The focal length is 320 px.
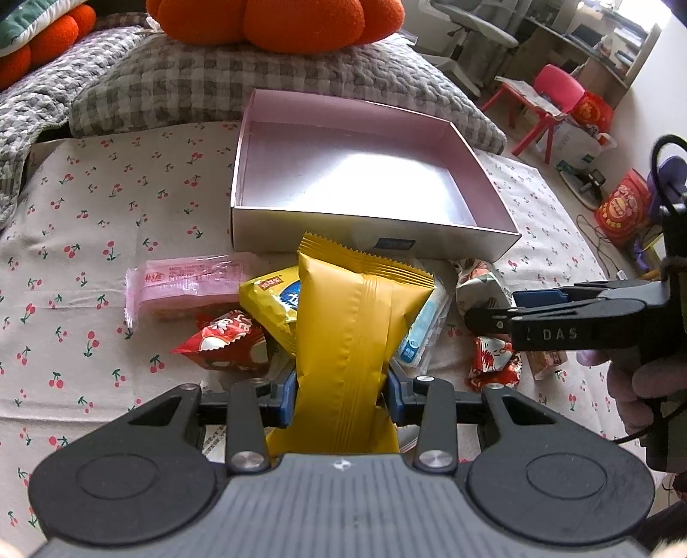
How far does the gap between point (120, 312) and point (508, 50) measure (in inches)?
96.06

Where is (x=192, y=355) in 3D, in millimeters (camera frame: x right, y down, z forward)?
(-79, 34, 156)

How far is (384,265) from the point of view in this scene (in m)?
0.159

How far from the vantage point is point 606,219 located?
113.3 cm

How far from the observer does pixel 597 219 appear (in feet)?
3.872

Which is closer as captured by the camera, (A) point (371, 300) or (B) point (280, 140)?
(A) point (371, 300)

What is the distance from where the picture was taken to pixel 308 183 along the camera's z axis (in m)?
0.292

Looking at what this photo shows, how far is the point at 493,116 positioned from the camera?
145.4 centimetres

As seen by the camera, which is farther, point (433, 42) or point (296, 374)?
point (433, 42)

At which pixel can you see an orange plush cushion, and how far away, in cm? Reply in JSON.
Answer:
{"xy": [275, 22], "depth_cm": 24.6}

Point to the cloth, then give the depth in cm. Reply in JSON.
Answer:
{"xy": [107, 205], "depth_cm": 23.2}

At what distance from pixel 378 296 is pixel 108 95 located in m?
0.378

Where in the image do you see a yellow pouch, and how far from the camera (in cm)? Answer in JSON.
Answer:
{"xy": [358, 326], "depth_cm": 13.3}

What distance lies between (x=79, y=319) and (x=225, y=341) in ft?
0.429

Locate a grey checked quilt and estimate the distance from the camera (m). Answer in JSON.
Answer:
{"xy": [241, 72], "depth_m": 0.296}

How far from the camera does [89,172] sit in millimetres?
243

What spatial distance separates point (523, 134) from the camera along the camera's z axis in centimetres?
145.7

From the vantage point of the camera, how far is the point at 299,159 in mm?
307

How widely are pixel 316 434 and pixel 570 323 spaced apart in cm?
13.9

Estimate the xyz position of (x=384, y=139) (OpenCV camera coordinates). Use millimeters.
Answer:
(56, -191, 366)

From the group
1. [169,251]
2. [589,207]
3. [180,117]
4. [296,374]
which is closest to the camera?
[296,374]
